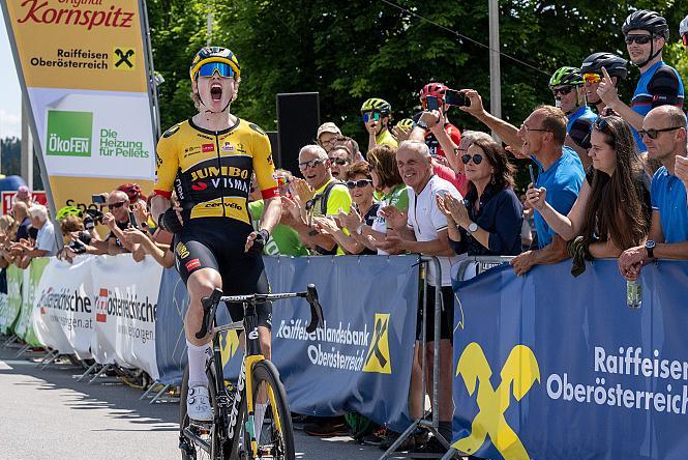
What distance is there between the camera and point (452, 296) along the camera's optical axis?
15.7 metres

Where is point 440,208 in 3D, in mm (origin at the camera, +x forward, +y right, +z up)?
(15601, 599, 132)

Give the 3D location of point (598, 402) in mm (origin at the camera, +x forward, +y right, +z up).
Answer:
(12334, 1252, -848)

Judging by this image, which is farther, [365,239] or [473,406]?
[365,239]

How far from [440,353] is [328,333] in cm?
243

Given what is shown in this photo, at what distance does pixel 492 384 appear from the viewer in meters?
14.2

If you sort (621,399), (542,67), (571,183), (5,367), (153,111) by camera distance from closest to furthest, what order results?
(621,399) → (571,183) → (5,367) → (153,111) → (542,67)

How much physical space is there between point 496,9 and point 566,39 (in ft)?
27.2

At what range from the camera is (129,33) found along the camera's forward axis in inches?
1426

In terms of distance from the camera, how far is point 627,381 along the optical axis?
39.1 ft

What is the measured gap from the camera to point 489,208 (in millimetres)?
15601

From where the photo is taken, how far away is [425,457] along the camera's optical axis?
51.9 ft

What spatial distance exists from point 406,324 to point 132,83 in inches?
815

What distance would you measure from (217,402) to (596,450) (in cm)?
192

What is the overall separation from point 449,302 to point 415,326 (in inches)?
10.5

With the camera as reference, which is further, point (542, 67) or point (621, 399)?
point (542, 67)

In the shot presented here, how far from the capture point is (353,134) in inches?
2339

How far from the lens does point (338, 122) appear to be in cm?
6108

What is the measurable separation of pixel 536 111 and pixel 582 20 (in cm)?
4679

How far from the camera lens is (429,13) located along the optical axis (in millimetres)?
58354

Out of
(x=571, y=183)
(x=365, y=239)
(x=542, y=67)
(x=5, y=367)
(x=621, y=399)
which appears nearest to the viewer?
(x=621, y=399)

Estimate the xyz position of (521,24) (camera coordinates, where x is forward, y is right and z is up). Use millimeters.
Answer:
(58502, 4154, 4794)

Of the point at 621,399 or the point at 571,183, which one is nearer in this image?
the point at 621,399
